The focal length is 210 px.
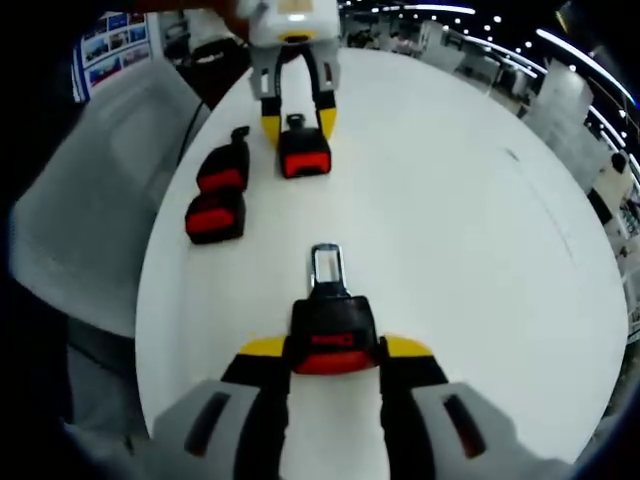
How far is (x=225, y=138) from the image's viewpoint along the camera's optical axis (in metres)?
0.263

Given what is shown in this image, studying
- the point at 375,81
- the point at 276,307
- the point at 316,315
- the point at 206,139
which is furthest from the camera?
the point at 375,81

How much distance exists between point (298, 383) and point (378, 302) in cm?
8.1

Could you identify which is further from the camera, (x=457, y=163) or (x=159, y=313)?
(x=457, y=163)

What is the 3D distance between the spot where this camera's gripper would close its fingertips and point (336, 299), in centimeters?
2.8

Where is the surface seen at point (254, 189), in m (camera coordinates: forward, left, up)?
(0.203, 0.075, 0.057)

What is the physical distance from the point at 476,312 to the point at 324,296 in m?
0.131

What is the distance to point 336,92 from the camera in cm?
36.7

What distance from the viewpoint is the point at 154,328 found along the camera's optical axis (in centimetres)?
12.5

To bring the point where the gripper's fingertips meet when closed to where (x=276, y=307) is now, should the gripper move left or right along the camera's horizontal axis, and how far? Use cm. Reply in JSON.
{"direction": "left", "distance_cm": 4.0}

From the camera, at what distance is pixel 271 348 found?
0.293 ft

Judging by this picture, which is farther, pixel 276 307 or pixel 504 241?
pixel 504 241

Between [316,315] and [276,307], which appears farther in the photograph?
[276,307]

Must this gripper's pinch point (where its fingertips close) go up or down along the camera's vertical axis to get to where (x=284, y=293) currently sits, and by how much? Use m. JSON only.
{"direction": "up", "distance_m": 0.027}

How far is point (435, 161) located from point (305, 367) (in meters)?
0.277

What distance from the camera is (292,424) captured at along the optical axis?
0.101 m

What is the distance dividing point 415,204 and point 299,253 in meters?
0.124

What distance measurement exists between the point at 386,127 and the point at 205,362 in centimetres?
36.2

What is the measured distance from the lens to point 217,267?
158mm

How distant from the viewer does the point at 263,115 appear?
0.194 meters

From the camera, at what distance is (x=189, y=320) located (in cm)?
13.3

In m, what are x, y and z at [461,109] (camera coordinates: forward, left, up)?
(0.405, -0.370, 0.374)

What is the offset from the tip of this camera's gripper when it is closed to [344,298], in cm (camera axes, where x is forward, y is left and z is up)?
(0.4, -0.7, 2.8)

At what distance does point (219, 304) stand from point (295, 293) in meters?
0.061

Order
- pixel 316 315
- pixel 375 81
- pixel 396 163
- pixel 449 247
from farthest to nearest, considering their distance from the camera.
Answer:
pixel 375 81
pixel 396 163
pixel 449 247
pixel 316 315

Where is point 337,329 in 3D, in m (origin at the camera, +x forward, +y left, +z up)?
(0.113, -0.006, -0.048)

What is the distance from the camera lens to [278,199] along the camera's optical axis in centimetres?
19.6
